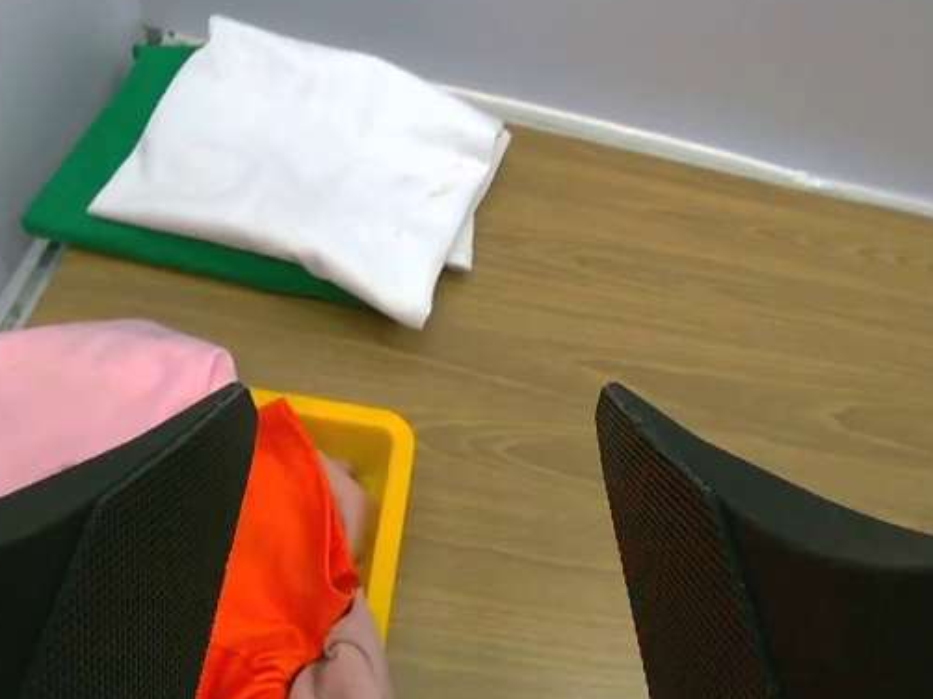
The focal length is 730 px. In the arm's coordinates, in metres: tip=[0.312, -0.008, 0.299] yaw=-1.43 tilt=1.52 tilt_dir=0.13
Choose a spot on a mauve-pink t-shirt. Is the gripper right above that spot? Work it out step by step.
Mauve-pink t-shirt: pixel (341, 692)
Spot straight below the gripper: (356, 636)
Offset right in the image ≈ -0.004 m
Offset up in the image ≈ -0.022 m
Image right, in the arm's axes = (cos(yaw), sin(yaw)) = (cos(-1.43), sin(-1.43)) = (0.140, -0.990)
Image up, in the arm's axes = (-sin(yaw), cos(yaw)) = (0.990, 0.140)
Move = offset right · image right + offset up · image up = -0.004 · (0.140, -0.990) + (-0.022) · (0.990, 0.140) = (-0.022, 0.001) m
Goal = tip + move = (0.312, -0.008) + (-0.022, 0.001) = (0.290, -0.007) m
Length of the move = √((-0.022)² + 0.001²) = 0.022 m
Lined up (within 0.02 m)? 0.022 ≥ 0.02, so no
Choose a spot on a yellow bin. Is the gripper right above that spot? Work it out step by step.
Yellow bin: pixel (378, 487)
Spot straight below the gripper: (356, 636)
Offset right in the image ≈ 0.008 m
Offset up in the image ≈ 0.088 m
Image right, in the arm's axes = (cos(yaw), sin(yaw)) = (cos(-1.43), sin(-1.43)) = (0.140, -0.990)
Image up, in the arm's axes = (-sin(yaw), cos(yaw)) = (0.990, 0.140)
Move = offset right · image right + offset up · image up = 0.008 · (0.140, -0.990) + 0.088 · (0.990, 0.140) = (0.088, 0.004) m
Goal = tip + move = (0.312, -0.008) + (0.088, 0.004) = (0.400, -0.004) m
Length of the move = √(0.088² + 0.004²) = 0.088 m
Lined up (within 0.02 m)? 0.088 ≥ 0.02, so no
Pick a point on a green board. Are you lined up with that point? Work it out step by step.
Green board: pixel (101, 175)
Spot straight below the gripper: (356, 636)
Offset right in the image ≈ -0.196 m
Offset up in the image ≈ 0.298 m
Image right, in the arm's axes = (cos(yaw), sin(yaw)) = (cos(-1.43), sin(-1.43)) = (0.140, -0.990)
Image up, in the arm's axes = (-sin(yaw), cos(yaw)) = (0.990, 0.140)
Move = offset right · image right + offset up · image up = -0.196 · (0.140, -0.990) + 0.298 · (0.990, 0.140) = (0.268, 0.236) m
Goal = tip + move = (0.312, -0.008) + (0.268, 0.236) = (0.580, 0.228) m
Length of the move = √(0.268² + 0.236²) = 0.357 m
Lined up (within 0.02 m)? 0.357 ≥ 0.02, so no
